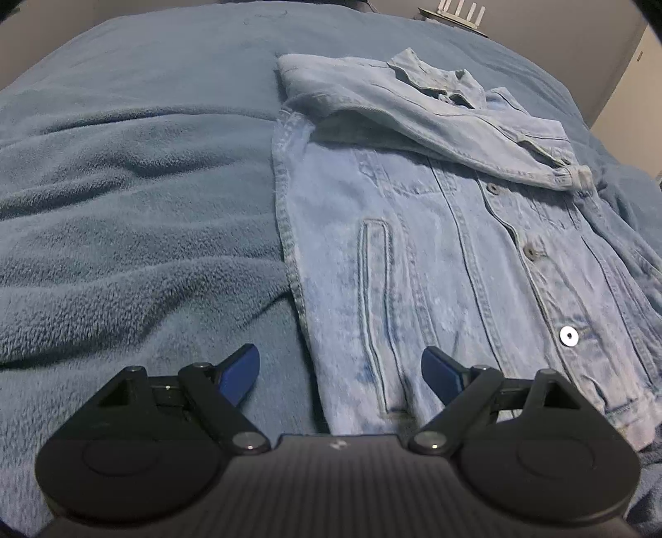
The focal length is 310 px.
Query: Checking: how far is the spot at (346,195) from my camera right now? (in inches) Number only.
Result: 10.7
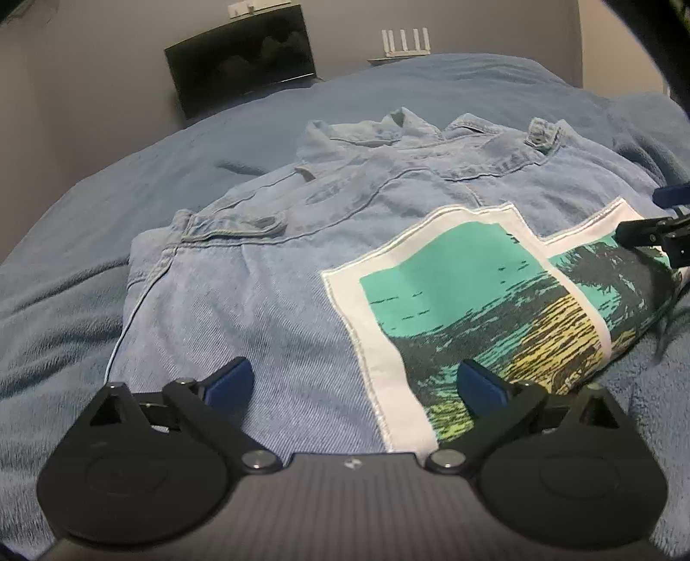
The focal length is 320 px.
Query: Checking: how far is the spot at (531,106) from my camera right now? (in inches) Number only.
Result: 19.1
